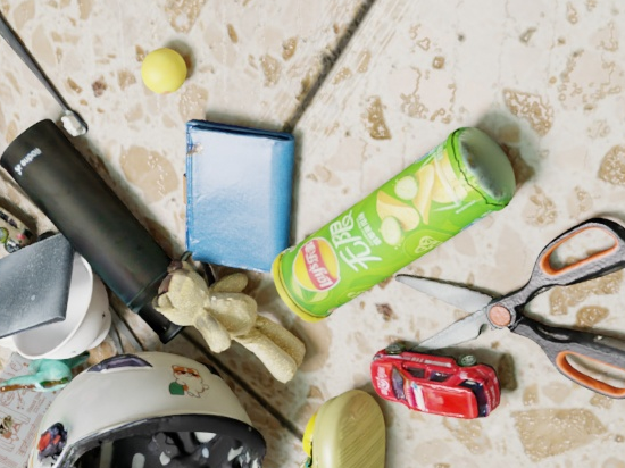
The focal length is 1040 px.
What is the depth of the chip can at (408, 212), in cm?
86.0
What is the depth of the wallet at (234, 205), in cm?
94.6
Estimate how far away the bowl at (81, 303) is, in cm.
107.2
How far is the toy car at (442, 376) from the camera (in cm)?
91.2
